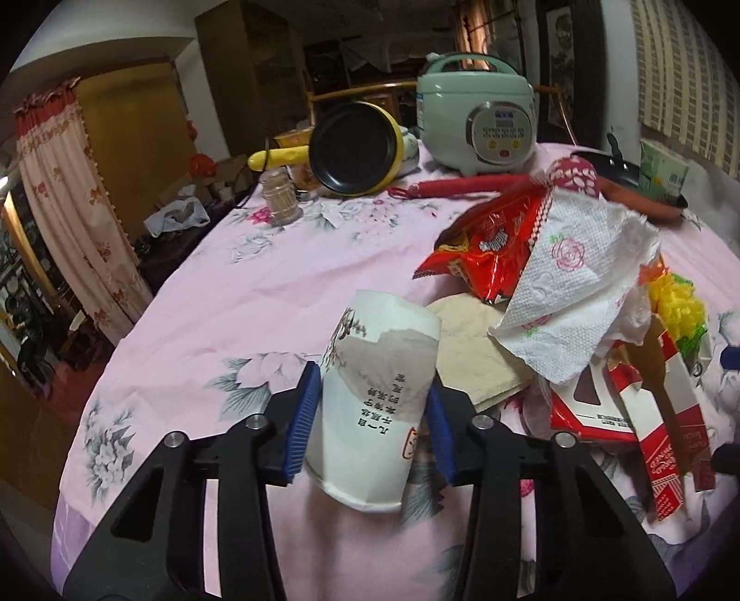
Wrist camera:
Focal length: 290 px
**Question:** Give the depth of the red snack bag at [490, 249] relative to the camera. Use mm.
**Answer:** The depth is 181 mm.

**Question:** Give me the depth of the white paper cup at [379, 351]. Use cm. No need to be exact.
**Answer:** Close to 10 cm.

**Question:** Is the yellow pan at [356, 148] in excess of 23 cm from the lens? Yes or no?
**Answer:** yes

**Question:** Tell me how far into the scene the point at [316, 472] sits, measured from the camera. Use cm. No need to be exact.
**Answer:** Depth: 10 cm.

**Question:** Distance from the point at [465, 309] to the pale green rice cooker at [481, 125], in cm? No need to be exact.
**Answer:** 32 cm or so.

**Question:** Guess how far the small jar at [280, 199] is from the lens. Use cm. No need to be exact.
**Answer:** About 38 cm from the camera.

